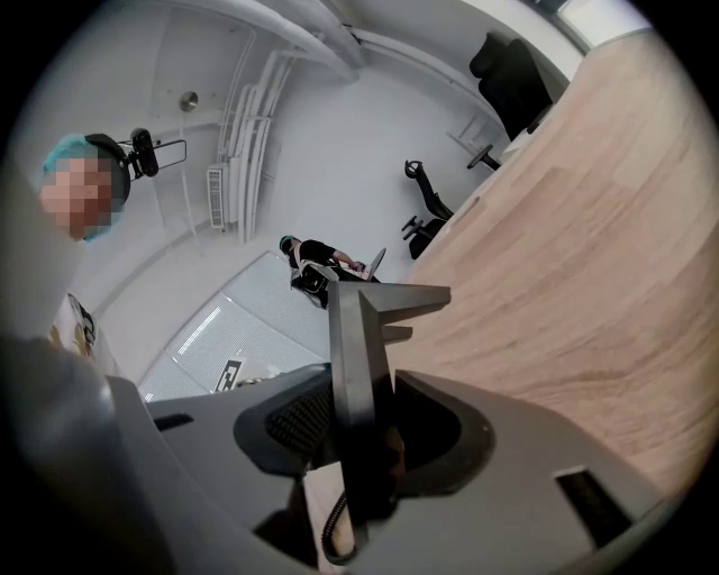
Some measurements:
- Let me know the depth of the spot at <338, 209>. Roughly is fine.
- Close to 218 cm.
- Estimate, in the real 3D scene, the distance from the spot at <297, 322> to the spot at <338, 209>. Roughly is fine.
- The distance is about 170 cm.
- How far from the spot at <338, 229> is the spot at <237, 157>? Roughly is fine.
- The distance is about 165 cm.
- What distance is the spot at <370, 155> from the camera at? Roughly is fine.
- Maybe 165 cm.
